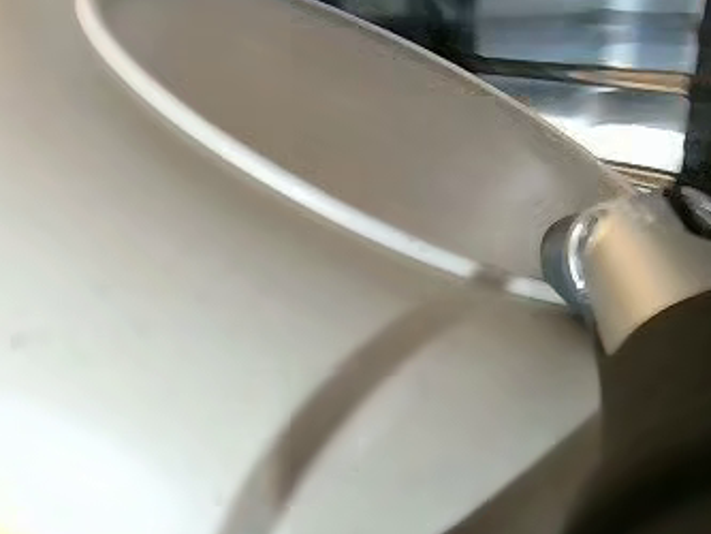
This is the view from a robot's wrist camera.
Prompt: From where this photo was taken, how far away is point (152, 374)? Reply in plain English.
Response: In this image, the depth of point (152, 374) is roughly 78 mm.

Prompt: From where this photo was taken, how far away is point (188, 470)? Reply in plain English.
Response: In this image, the depth of point (188, 470) is roughly 76 mm.

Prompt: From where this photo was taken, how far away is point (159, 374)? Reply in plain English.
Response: In this image, the depth of point (159, 374) is roughly 78 mm.

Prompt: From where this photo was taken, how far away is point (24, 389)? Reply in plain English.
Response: In this image, the depth of point (24, 389) is roughly 77 mm.

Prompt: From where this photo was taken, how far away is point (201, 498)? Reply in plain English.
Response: In this image, the depth of point (201, 498) is roughly 76 mm.

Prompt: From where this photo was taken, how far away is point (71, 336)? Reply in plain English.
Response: In this image, the depth of point (71, 336) is roughly 78 mm.

